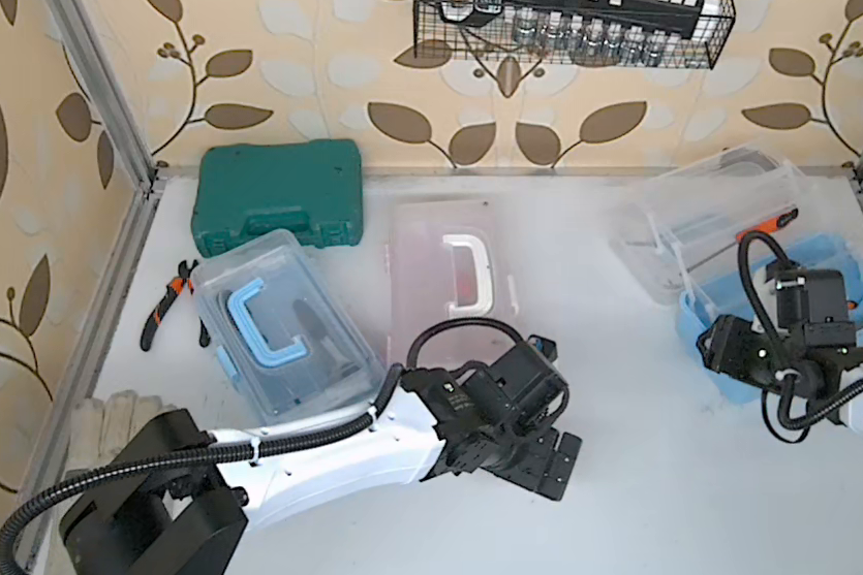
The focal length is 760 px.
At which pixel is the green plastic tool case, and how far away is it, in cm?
(309, 189), 117.7 cm
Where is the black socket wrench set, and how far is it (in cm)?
(562, 6), 86.1 cm
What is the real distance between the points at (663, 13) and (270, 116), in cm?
62.4
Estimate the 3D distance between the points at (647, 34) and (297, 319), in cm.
55.0
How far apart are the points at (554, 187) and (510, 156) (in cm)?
9.0
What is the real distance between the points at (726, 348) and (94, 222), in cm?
85.5
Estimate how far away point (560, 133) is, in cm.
120.9
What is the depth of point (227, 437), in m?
0.491
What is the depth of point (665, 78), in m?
1.120
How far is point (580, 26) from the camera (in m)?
0.898
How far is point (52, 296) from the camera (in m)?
1.009
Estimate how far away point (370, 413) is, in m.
0.545
